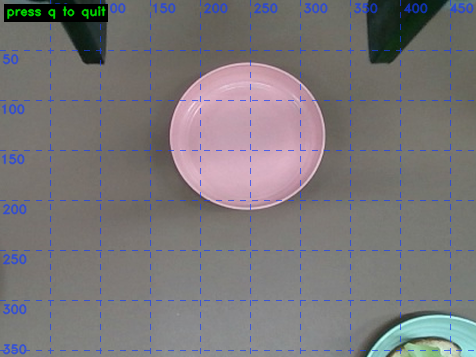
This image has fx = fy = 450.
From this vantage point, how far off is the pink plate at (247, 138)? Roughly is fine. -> Approx. 590 millimeters.
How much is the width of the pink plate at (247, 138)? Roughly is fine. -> Approx. 198 millimeters.
